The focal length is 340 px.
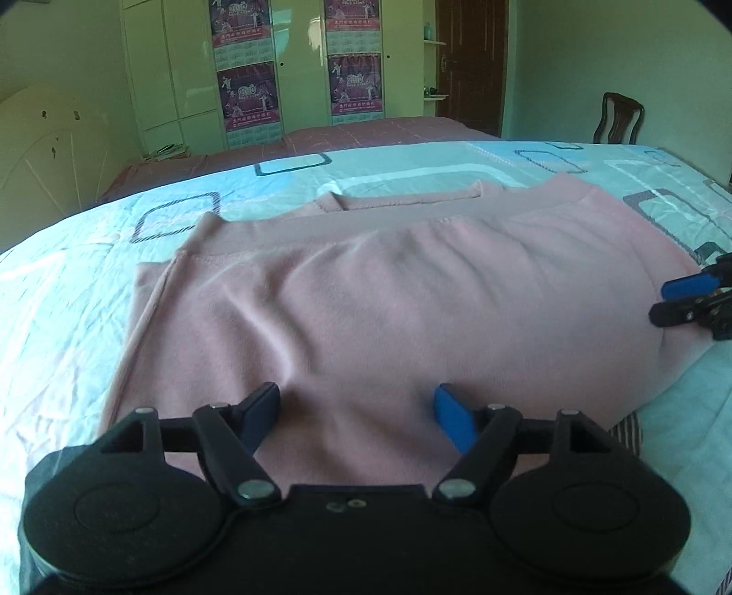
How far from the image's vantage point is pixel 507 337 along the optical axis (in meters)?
0.172

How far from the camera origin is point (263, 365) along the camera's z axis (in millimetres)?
167

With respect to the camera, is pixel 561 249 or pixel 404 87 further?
pixel 404 87

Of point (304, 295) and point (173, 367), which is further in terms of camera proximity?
point (304, 295)

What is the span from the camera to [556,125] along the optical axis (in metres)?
2.351

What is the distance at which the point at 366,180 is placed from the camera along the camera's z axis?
1.252ft

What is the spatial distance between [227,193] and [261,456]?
0.341 m

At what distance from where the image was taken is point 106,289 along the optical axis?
0.773 feet

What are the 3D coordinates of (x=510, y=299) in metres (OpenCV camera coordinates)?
(0.093, -0.007, 0.195)

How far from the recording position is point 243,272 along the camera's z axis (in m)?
0.225

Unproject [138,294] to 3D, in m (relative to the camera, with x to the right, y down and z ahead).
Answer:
(-0.162, -0.012, 0.215)

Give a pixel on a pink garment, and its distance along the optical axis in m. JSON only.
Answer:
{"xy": [389, 311], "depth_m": 0.189}

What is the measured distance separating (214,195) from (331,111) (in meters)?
2.119

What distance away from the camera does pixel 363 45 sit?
5.944 ft

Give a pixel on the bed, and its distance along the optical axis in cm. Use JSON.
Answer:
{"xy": [83, 284], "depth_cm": 24.2}

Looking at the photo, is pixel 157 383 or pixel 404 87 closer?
pixel 157 383

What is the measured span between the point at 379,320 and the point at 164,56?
2387 mm

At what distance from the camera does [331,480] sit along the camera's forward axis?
0.123m

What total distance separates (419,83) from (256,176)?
236.2cm
